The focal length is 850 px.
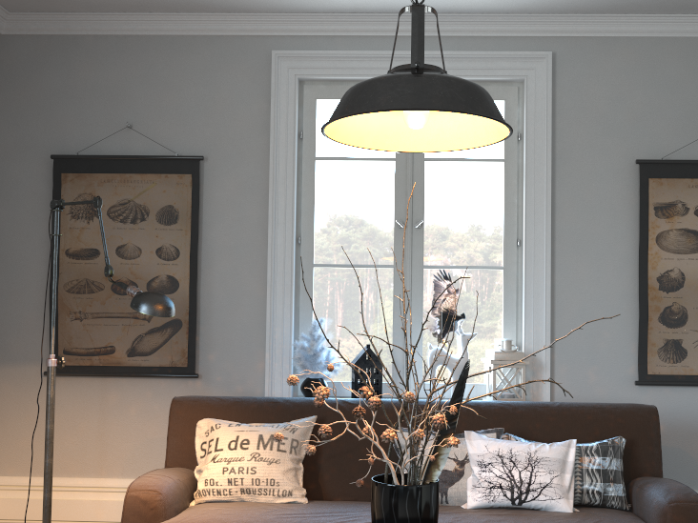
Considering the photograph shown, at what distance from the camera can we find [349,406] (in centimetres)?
370

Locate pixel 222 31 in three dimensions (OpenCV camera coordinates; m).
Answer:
(-0.65, -1.19, 4.45)

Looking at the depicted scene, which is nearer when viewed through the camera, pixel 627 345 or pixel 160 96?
pixel 627 345

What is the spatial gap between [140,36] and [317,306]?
1.68m

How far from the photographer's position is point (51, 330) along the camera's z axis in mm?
3315

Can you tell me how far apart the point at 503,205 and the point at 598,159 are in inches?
20.8

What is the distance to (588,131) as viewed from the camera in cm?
429

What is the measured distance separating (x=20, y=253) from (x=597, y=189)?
2987mm

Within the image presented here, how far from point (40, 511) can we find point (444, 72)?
3273 millimetres

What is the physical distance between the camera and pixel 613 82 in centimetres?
430

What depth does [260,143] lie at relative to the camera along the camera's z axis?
4.41m

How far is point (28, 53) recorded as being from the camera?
4.54 m

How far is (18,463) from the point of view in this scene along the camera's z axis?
4377 mm

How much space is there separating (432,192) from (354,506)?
5.70 ft

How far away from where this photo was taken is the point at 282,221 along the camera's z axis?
171 inches

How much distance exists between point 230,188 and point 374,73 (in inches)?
37.3

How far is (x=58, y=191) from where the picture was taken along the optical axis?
14.5ft

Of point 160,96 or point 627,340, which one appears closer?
point 627,340

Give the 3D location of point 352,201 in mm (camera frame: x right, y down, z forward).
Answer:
(18, -311, 4399)

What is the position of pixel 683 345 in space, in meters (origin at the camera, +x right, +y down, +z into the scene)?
(1.67, 0.42, 4.15)
